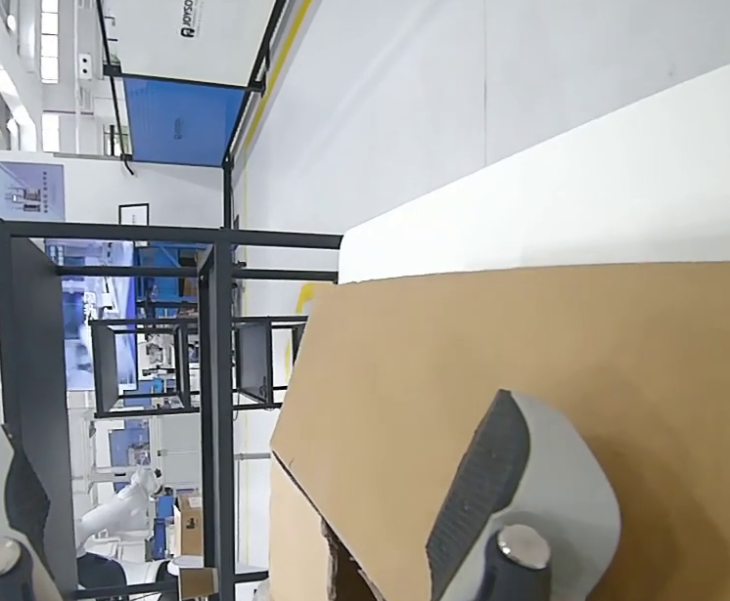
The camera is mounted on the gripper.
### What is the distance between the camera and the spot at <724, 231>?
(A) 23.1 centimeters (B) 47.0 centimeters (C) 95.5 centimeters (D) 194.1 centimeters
A

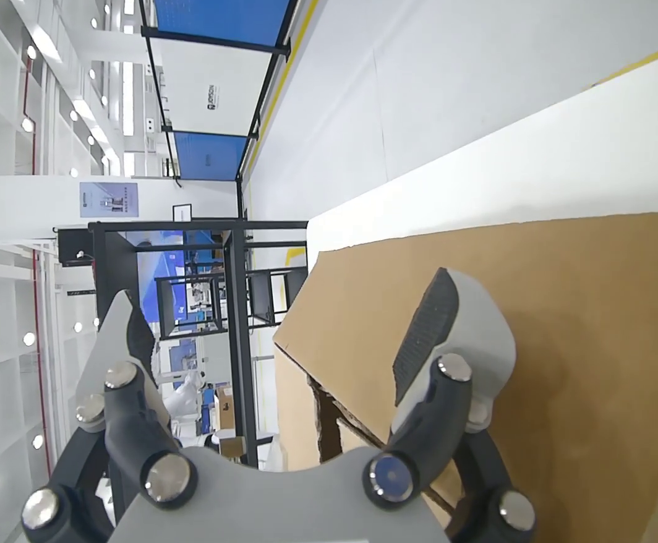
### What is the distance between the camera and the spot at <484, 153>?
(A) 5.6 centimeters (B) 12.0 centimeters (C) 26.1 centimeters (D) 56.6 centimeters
C

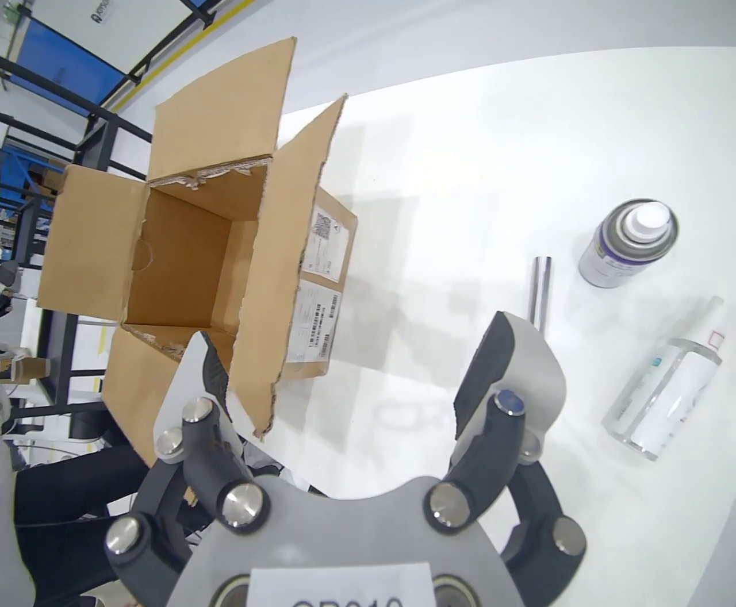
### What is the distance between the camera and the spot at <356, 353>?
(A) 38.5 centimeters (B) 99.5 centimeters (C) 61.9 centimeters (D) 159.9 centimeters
A

